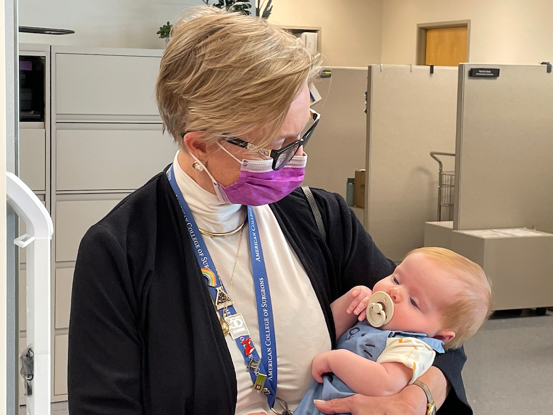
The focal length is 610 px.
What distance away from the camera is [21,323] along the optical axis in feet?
5.30

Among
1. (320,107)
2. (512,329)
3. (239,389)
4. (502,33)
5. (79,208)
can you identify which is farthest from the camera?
(502,33)

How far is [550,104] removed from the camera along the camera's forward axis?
4.61 meters

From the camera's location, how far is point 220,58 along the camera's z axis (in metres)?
1.08

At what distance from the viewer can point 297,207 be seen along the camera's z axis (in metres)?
1.31

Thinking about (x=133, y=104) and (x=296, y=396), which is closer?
(x=296, y=396)

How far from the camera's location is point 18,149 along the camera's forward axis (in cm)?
85

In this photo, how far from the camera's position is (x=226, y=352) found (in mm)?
1107

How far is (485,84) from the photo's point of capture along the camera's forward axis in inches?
173

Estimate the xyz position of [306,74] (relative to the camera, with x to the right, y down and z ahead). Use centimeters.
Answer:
(6, -25, 112)

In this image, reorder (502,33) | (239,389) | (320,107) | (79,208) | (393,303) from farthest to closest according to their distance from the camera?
1. (502,33)
2. (320,107)
3. (79,208)
4. (393,303)
5. (239,389)

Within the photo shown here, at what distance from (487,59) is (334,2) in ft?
8.69

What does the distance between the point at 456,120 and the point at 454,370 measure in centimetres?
352

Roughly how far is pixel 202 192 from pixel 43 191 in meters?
2.18

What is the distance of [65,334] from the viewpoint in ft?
10.4

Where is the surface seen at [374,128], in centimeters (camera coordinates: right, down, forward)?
(80, -64, 494)

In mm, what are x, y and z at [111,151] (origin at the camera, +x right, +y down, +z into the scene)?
(-870, -292, 3211)

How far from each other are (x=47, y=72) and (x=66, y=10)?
2.60 feet

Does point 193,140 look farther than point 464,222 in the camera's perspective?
No

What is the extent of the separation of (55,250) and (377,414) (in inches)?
93.7

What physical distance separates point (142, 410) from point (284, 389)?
280 millimetres

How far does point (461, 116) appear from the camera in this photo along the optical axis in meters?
4.41

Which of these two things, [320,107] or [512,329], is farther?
[320,107]
